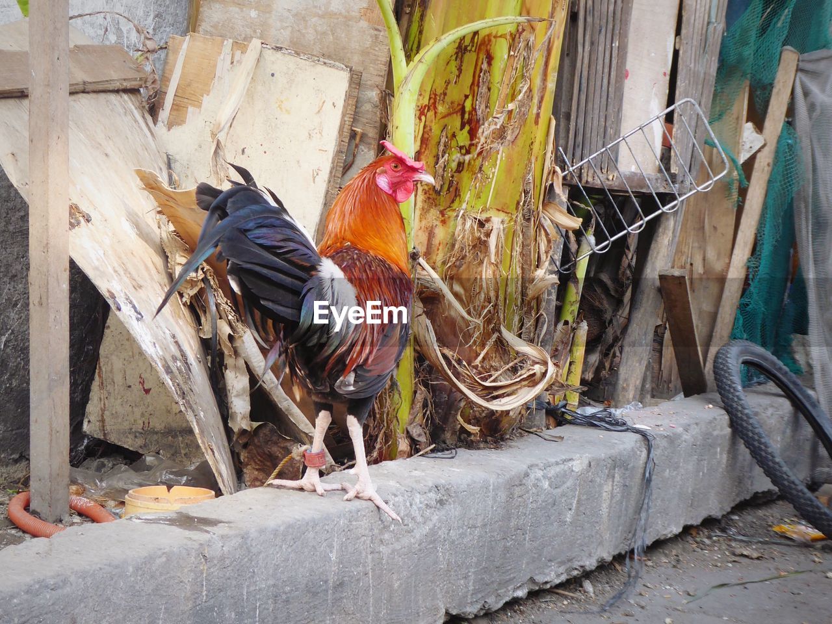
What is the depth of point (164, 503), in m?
2.547
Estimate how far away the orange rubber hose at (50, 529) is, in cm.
258.0
